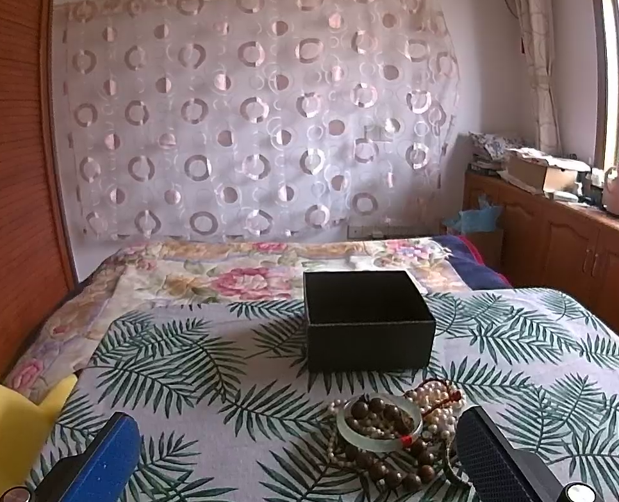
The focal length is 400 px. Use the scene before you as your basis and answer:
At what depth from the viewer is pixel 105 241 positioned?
213.6 cm

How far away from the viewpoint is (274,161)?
85.17 inches

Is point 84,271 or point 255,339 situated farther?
point 84,271

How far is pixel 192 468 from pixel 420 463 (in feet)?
0.583

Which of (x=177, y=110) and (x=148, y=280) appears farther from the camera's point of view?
(x=177, y=110)

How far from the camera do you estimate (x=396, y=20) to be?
1972 millimetres

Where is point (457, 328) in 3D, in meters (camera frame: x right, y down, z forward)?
(0.184, 0.092, 0.458)

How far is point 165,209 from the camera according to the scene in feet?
7.031

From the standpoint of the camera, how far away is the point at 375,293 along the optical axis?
0.479 m

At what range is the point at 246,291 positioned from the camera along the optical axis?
120.2cm

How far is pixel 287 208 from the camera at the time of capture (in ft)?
7.397

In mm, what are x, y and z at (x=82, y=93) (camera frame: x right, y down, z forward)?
(-1262, -941, 1845)

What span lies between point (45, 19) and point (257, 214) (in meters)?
1.549

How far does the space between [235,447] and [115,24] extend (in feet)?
7.587

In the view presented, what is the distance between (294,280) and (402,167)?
125.9 centimetres

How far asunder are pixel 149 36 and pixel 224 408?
7.095ft

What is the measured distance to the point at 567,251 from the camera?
1475 mm

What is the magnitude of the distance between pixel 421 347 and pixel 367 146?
6.456 ft

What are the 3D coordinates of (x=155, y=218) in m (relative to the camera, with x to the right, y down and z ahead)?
(-0.882, -0.203, 2.151)

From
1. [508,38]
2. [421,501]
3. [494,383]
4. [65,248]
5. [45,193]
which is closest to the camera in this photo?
[421,501]

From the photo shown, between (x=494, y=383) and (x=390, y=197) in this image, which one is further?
(x=390, y=197)

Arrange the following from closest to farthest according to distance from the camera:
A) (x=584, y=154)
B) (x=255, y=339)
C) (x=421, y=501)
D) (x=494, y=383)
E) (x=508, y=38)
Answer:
1. (x=421, y=501)
2. (x=494, y=383)
3. (x=255, y=339)
4. (x=584, y=154)
5. (x=508, y=38)

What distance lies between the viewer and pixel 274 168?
7.129ft
